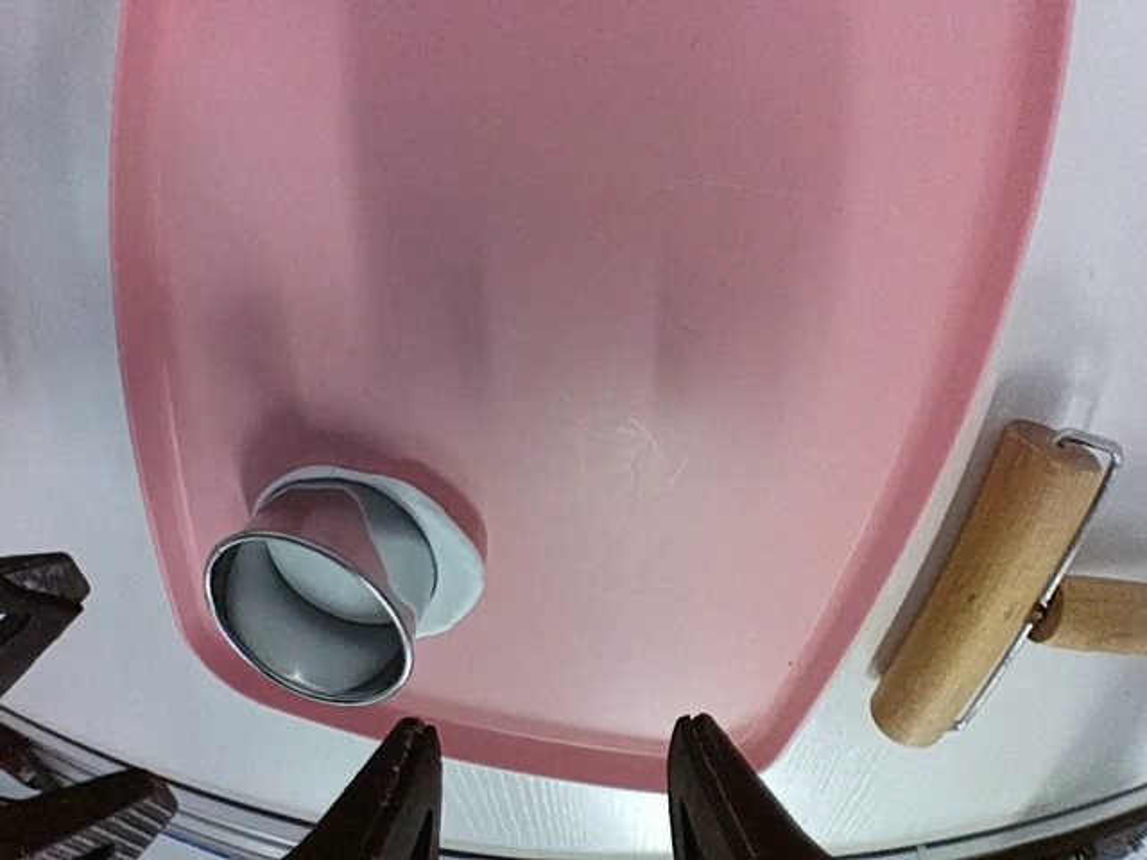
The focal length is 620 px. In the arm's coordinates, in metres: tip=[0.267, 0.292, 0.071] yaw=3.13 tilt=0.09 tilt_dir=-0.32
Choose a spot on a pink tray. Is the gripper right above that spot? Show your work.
Pink tray: at (651, 273)
Going straight down, the gripper lands at: (592, 505)
Offset right in the image ~ 0.012 m
Offset up in the image ~ 0.061 m
Image right, in the arm's axes = (cos(yaw), sin(yaw)) = (cos(3.13), sin(3.13)) = (-1.000, 0.012)
Image up, in the arm's axes = (-sin(yaw), cos(yaw)) = (-0.012, -1.000)
Move = offset right * image right + offset up * image up = 0.012 * (-1.000, 0.012) + 0.061 * (-0.012, -1.000) = (-0.013, -0.061) m
Goal = tip + move = (0.267, 0.292) + (-0.013, -0.061) = (0.254, 0.231) m
Distance to move = sqrt((-0.013)**2 + (-0.061)**2) = 0.062 m
Lined up (within 0.02 m)? 0.062 >= 0.02, so no
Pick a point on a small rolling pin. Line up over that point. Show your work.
Small rolling pin: at (1042, 484)
Going straight down, the gripper lands at: (592, 505)
Offset right in the image ~ 0.115 m
Offset up in the image ~ 0.021 m
Image right, in the arm's axes = (cos(yaw), sin(yaw)) = (cos(3.13), sin(3.13)) = (-1.000, 0.012)
Image up, in the arm's axes = (-sin(yaw), cos(yaw)) = (-0.012, -1.000)
Move = offset right * image right + offset up * image up = 0.115 * (-1.000, 0.012) + 0.021 * (-0.012, -1.000) = (-0.115, -0.020) m
Goal = tip + move = (0.267, 0.292) + (-0.115, -0.020) = (0.152, 0.272) m
Distance to move = sqrt((-0.115)**2 + (-0.020)**2) = 0.117 m
Already lined up (within 0.02 m)? 0.117 >= 0.02, so no
